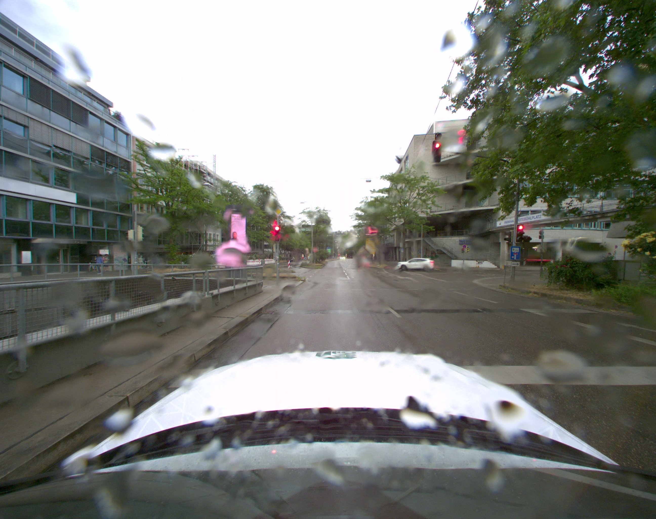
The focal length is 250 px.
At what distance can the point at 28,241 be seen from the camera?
62.6 feet

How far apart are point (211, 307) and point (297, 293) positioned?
16.0 ft

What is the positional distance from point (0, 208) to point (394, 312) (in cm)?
2742

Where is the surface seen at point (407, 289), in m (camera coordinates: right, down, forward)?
(3.66, 1.52, 11.98)

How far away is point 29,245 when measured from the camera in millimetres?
19334

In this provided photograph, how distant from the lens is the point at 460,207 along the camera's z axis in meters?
37.9

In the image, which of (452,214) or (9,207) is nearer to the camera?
(9,207)

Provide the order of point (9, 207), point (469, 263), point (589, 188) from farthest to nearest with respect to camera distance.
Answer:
point (469, 263) > point (9, 207) > point (589, 188)

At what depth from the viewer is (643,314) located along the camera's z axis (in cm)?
644

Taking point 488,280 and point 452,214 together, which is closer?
point 488,280

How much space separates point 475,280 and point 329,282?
9.76 meters

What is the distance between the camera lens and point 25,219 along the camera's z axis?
18658 mm

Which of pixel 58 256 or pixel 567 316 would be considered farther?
pixel 58 256

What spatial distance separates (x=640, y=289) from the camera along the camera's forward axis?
6767 mm

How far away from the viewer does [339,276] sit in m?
20.7

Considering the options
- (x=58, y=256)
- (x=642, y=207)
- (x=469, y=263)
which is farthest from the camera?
(x=469, y=263)

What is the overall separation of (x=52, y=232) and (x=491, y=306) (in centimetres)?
3125

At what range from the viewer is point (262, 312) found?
722cm

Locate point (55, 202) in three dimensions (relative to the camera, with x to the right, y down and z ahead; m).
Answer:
(-23.11, -4.56, 20.45)

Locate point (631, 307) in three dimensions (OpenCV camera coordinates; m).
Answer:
(8.14, 1.32, 6.69)

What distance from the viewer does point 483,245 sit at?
37.0 meters

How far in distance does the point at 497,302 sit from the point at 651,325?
322 cm

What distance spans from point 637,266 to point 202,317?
39.9 feet
